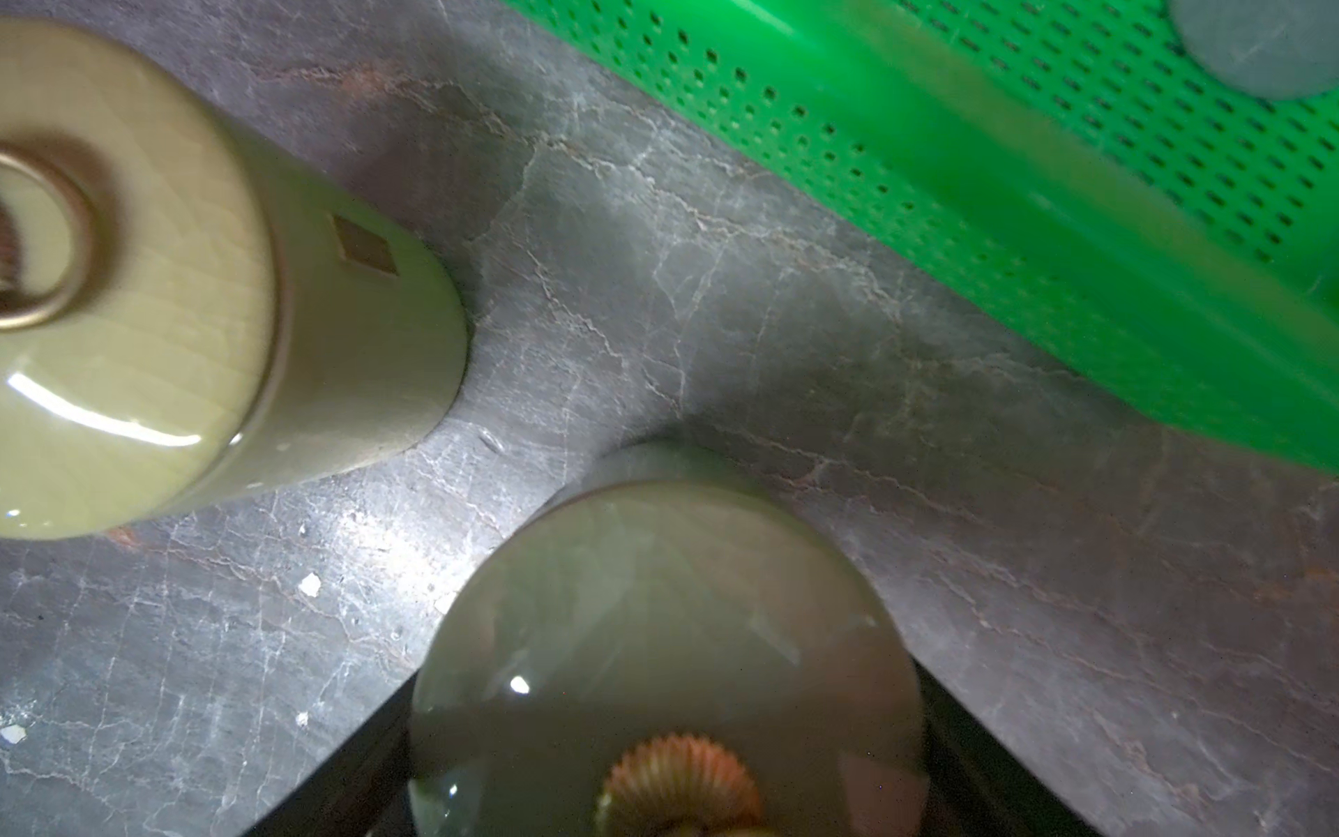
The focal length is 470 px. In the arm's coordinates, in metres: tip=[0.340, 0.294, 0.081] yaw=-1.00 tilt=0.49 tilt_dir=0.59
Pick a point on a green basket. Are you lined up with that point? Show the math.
Green basket: pixel (1151, 294)
Going straight down, the gripper lands at: (663, 678)
Error right in the picture ≈ 0.065 m
Error up in the picture ≈ 0.065 m
Picture right, in the arm's axes = (cos(yaw), sin(yaw)) = (cos(-1.00), sin(-1.00)) = (0.540, -0.841)
Picture up, in the arm's axes = (-sin(yaw), cos(yaw)) = (0.841, 0.540)
Move = error right × picture right + error up × picture up = 0.065 × (0.540, -0.841) + 0.065 × (0.841, 0.540) = (0.090, -0.020) m
New position = tip + move = (0.340, 0.294) + (0.090, -0.020) = (0.430, 0.274) m
Distance to move = √(0.090² + (-0.020)²) = 0.092 m
Lined up (within 0.02 m)? 0.092 ≥ 0.02, so no
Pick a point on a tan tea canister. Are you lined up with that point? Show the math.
Tan tea canister: pixel (234, 326)
Going straight down, the gripper lands at: (663, 678)
Error right in the picture ≈ -0.069 m
Error up in the picture ≈ 0.062 m
Picture right, in the arm's axes = (cos(yaw), sin(yaw)) = (cos(-1.00), sin(-1.00)) = (0.540, -0.841)
Picture up, in the arm's axes = (-sin(yaw), cos(yaw)) = (0.841, 0.540)
Move = error right × picture right + error up × picture up = -0.069 × (0.540, -0.841) + 0.062 × (0.841, 0.540) = (0.015, 0.092) m
New position = tip + move = (0.340, 0.294) + (0.015, 0.092) = (0.355, 0.386) m
Distance to move = √(0.015² + 0.092²) = 0.093 m
Lined up (within 0.02 m)? 0.093 ≥ 0.02, so no
